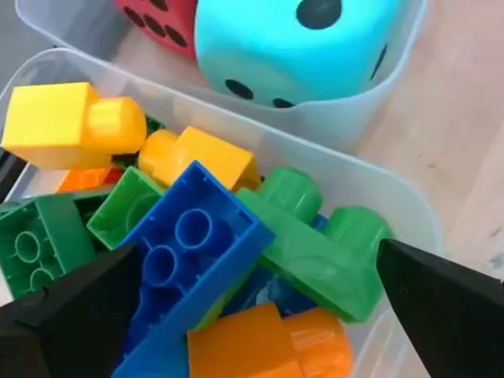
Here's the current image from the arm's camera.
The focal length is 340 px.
Input: Give the vertical distance between the gripper's pointing direction and the red die in the hand-mounted camera view.
Output: 3 inches up
Input: How far must you still advance to be level with the green brick at (135, 193)?
Output: Roughly 1 inch
Input: Across and up/down, how far is the green brick at (135, 193) from where the TCP is pointing?
Output: 2 inches left, then 0 inches up
Input: how far left or right do the fingers have to go to be in line with the red die
Output: 2 inches left
